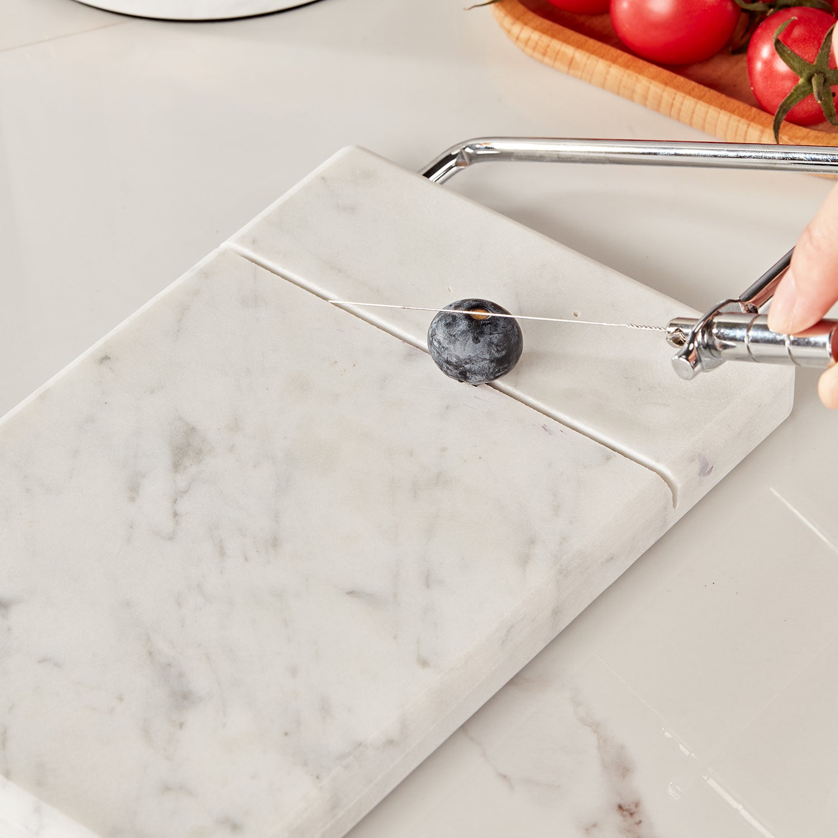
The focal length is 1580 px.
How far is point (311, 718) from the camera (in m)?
0.324
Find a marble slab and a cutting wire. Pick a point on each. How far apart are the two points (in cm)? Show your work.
Marble slab: pixel (537, 278), depth ≈ 39.8 cm
Cutting wire: pixel (489, 315), depth ≈ 36.8 cm
Offset in the image plane ≈ 1.8 cm
Depth offset = 39.8 − 36.8 = 3.0 cm
Total distance = √(offset in the image plane² + depth offset²) = √(1.8² + 3.0²) = 3.5 cm
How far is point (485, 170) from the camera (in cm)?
46.3
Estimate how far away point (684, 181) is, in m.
0.453
